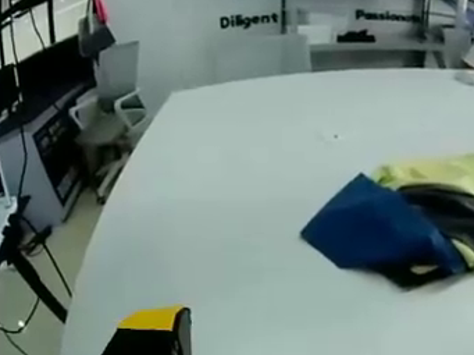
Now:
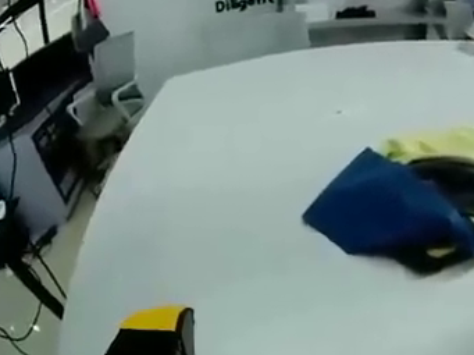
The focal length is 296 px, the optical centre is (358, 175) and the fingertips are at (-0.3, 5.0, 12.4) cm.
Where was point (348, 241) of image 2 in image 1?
[340, 257]
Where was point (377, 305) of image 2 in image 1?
[364, 314]
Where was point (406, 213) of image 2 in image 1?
[394, 234]
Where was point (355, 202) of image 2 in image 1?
[348, 222]
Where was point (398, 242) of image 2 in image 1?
[385, 260]
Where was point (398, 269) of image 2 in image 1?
[384, 283]
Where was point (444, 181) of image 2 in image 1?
[429, 206]
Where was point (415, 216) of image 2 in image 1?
[401, 237]
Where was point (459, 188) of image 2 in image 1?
[443, 213]
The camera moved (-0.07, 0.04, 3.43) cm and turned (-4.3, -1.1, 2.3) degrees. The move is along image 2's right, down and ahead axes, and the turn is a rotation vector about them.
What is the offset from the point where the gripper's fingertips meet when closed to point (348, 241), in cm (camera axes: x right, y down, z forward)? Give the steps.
Match in image 1: (340, 257)
Lens distortion: small
With the camera's turn undone = (340, 257) rotated by (4.3, 1.1, -2.3) degrees = (349, 234)
Shift in y = 234 − 241 = -7 px, too small to triangulate
Estimated depth ≈ 30.9 cm
Right of the camera = (x − centre x) × depth ÷ focal length = (348 − 358) × 30.9 ÷ 296 = -1.0 cm
Down from the camera = (y − centre y) × depth ÷ focal length = (241 − 175) × 30.9 ÷ 296 = 6.9 cm
Offset = (right, down, depth) − fingertips = (-1.0, 6.9, 30.9) − (-0.3, 5.0, 12.4) = (-0.7, 1.9, 18.5) cm
Is that point where the fingertips would close? no
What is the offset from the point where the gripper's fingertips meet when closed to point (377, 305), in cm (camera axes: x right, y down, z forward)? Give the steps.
Match in image 1: (364, 314)
Lens distortion: too large to triangulate
Estimated depth ≈ 25.6 cm
Right of the camera ≈ 1.7 cm
Down from the camera ≈ 12.0 cm
Offset = (right, down, depth) − fingertips = (1.7, 12.0, 25.6) − (-0.3, 5.0, 12.4) = (2.0, 7.0, 13.2) cm
Is that point where the fingertips would close? no
